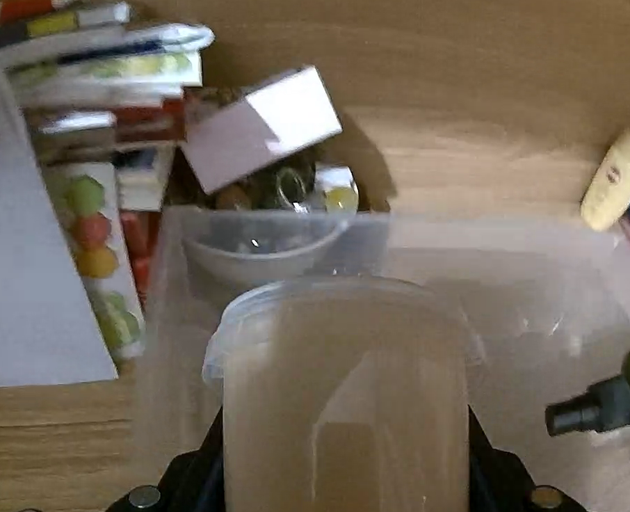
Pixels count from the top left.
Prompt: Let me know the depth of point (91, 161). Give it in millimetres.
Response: 151 mm

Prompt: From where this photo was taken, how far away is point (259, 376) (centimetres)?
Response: 8.0 cm

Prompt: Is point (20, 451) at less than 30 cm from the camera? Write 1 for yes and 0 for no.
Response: 1

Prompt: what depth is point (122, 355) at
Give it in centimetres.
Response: 21.1 cm

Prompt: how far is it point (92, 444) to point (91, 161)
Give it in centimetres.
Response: 13.1 cm

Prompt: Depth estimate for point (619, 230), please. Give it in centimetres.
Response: 35.8 cm

